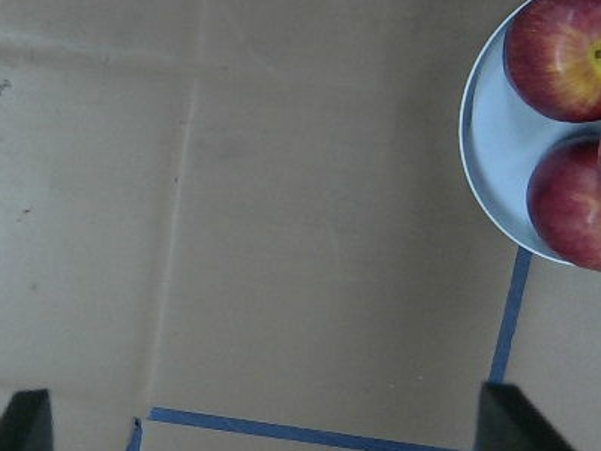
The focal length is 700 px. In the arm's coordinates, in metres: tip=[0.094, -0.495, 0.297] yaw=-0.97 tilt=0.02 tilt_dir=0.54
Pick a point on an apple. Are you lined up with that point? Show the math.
Apple: at (585, 38)
Spot straight below the gripper: (231, 206)
Error right in the image ≈ 0.188 m
Error up in the image ≈ 0.097 m
Image right, in the arm's axes = (cos(yaw), sin(yaw)) = (cos(-0.97), sin(-0.97)) = (0.565, -0.825)
Image up, in the arm's axes = (-sin(yaw), cos(yaw)) = (0.825, 0.565)
Move = error right × image right + error up × image up = 0.188 × (0.565, -0.825) + 0.097 × (0.825, 0.565) = (0.186, -0.100) m
New position = tip + move = (0.094, -0.495) + (0.186, -0.100) = (0.280, -0.595) m
Distance to move = √(0.186² + (-0.100)²) = 0.211 m
Lined up (within 0.02 m)? 0.211 ≥ 0.02, so no
